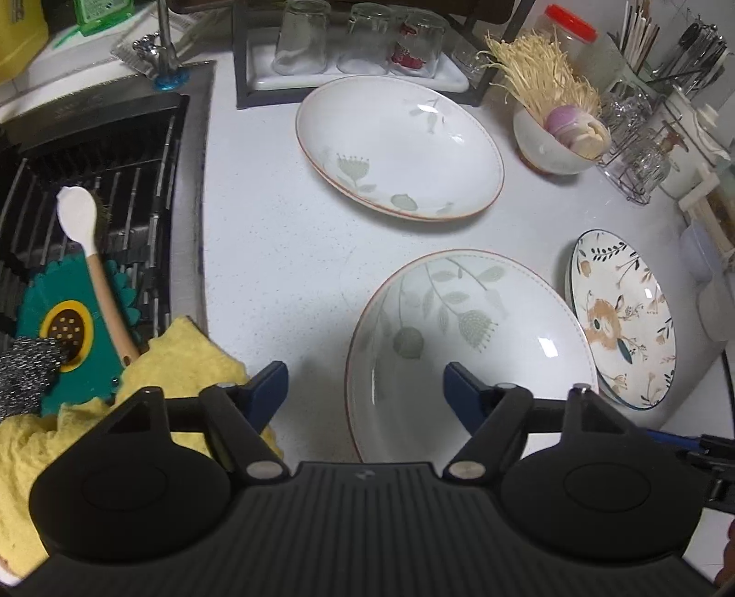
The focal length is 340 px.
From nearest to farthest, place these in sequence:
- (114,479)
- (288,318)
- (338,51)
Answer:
(114,479), (288,318), (338,51)

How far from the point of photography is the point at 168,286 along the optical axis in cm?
21.6

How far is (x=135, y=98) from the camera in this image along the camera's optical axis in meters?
0.274

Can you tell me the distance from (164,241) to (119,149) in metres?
0.190

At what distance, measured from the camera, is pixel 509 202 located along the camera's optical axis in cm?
31.3

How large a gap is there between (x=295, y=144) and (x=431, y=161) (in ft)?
0.415

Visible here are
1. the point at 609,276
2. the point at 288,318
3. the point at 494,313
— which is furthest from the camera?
the point at 609,276

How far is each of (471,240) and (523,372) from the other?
0.380ft

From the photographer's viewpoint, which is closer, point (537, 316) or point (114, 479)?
point (114, 479)

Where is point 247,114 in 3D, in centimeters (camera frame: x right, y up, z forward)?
(-11.5, 16.8, 28.7)

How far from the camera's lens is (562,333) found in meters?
0.228

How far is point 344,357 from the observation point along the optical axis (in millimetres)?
213

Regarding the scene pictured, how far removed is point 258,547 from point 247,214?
23.4 cm

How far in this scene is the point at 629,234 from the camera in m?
0.360

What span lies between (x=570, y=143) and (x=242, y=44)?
320 millimetres

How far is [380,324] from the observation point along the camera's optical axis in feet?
0.668

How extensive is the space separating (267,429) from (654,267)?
19.53 inches

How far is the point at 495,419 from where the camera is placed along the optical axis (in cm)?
7.9

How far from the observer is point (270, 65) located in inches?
12.71

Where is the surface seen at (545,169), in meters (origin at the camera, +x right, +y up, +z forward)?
(0.198, 0.133, 0.330)

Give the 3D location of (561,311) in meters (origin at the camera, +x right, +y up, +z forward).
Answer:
(0.145, -0.017, 0.228)

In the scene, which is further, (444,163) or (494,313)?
(444,163)

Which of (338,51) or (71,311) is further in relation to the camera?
(338,51)
